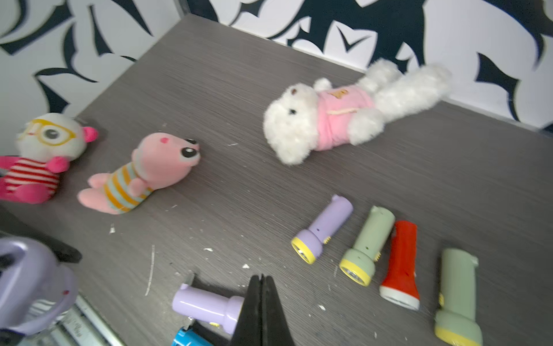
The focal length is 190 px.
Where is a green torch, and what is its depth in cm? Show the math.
Location: (360, 257)
Opposite edges: (352, 278), (385, 208)
Apparent span = √((385 − 352)² + (278 − 208)²) = 77 px
Physical span ≈ 12.0 cm
Distance from the camera = focal length × physical span ÷ apparent span = 190 × 12.0 ÷ 77 = 29.6 cm
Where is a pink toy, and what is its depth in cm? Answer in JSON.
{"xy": [166, 155], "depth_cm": 34.6}
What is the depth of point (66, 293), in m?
0.122
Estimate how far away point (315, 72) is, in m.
0.511
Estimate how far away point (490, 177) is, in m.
0.362
